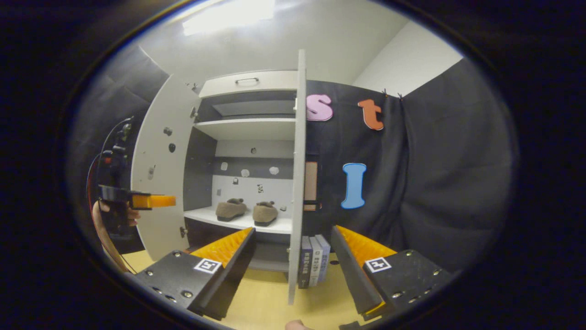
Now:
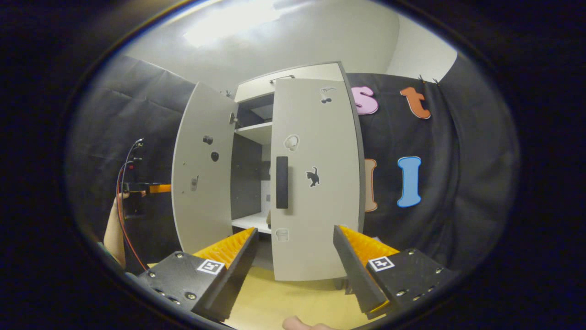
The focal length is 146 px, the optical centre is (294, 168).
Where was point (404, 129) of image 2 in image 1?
[353, 138]
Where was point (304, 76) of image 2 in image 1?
[268, 80]
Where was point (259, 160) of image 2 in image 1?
[213, 155]
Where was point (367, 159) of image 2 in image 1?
[311, 162]
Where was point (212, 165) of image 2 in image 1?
[169, 156]
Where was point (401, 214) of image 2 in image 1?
[344, 215]
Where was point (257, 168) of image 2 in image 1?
[210, 163]
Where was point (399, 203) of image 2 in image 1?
[343, 205]
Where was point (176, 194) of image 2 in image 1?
[134, 181]
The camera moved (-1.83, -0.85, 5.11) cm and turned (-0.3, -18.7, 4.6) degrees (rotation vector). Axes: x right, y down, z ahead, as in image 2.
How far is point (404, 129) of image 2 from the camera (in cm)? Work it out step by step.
Match in image 1: (353, 138)
Lens distortion: too large to triangulate
Depth: about 66.3 cm
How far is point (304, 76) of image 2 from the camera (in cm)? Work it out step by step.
Match in image 1: (268, 80)
Lens distortion: too large to triangulate
Depth: about 51.9 cm
